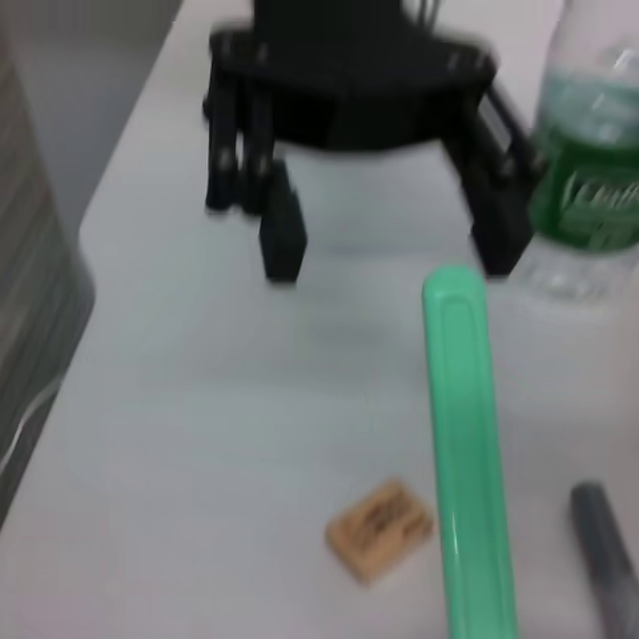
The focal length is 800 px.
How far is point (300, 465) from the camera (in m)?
0.308
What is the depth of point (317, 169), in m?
0.446
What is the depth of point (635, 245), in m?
0.349
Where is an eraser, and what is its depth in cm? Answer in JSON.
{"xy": [381, 531], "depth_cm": 27.4}
